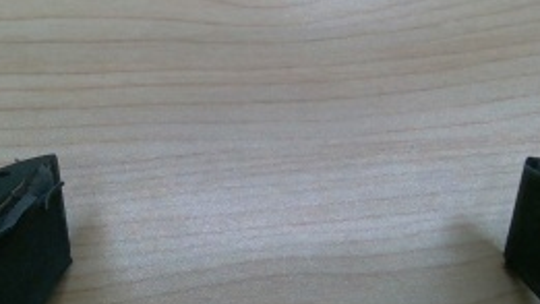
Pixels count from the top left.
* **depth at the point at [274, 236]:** 9.8 cm
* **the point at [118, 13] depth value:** 12.4 cm
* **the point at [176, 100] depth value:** 11.2 cm
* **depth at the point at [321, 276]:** 9.5 cm
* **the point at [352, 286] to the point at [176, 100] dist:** 6.1 cm
